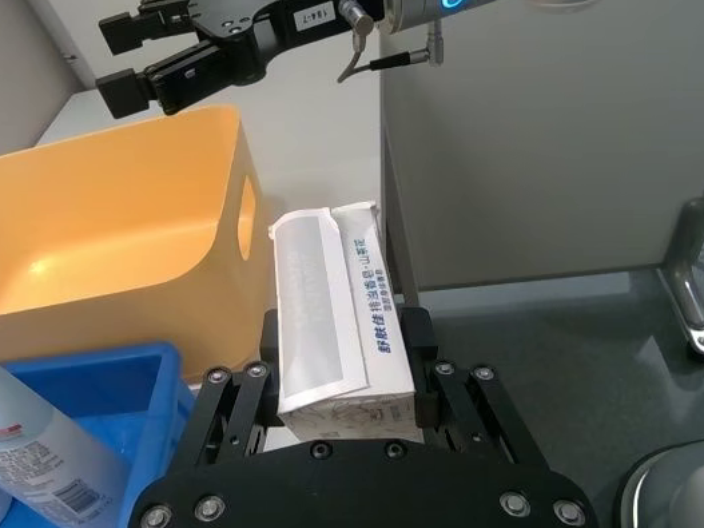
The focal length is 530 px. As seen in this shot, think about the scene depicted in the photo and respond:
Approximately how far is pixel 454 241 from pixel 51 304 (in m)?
0.947

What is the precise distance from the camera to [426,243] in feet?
3.814

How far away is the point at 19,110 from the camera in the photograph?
0.739m

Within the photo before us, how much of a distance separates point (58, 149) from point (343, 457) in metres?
0.460

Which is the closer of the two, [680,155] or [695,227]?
[680,155]

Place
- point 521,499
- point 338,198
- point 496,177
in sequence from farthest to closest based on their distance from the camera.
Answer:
point 496,177, point 338,198, point 521,499

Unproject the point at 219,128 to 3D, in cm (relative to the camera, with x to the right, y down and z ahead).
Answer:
(-11.5, -11.7, 45.3)

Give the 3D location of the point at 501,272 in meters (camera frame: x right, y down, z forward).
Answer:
(0.345, 0.019, 1.233)

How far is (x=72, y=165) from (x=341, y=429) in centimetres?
43.3

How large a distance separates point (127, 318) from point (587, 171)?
36.70 inches

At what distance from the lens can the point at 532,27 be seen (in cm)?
81.4

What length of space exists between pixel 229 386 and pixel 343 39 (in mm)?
747

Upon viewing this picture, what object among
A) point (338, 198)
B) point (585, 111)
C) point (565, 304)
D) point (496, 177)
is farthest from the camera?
point (565, 304)

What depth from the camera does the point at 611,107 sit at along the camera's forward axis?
0.915 meters

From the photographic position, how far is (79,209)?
0.505 m

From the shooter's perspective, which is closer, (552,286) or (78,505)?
(78,505)

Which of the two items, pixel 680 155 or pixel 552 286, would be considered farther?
pixel 552 286

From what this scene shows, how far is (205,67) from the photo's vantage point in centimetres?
24.2

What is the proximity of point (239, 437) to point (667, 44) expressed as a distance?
0.957 m

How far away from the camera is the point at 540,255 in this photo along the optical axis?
3.904ft

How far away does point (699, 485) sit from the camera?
65.5 centimetres

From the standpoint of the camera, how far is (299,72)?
0.748 m

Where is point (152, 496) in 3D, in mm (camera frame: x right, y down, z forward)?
(-38, 45, 98)
